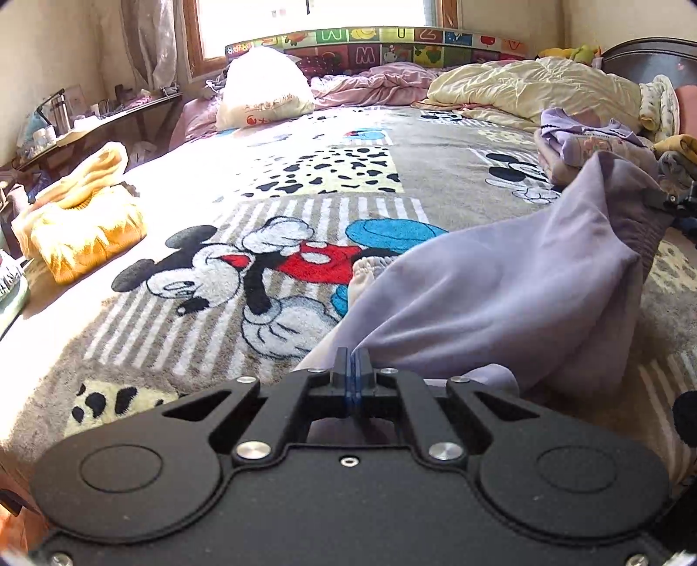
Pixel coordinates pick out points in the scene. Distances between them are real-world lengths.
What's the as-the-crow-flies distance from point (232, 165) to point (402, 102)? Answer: ~86.6 cm
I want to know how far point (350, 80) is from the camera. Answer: ~118.8 cm
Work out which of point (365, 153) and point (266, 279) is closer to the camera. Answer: point (266, 279)
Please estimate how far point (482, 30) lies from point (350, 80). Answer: ~90.4 cm
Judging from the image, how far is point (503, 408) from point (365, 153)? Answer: ~59.4 cm
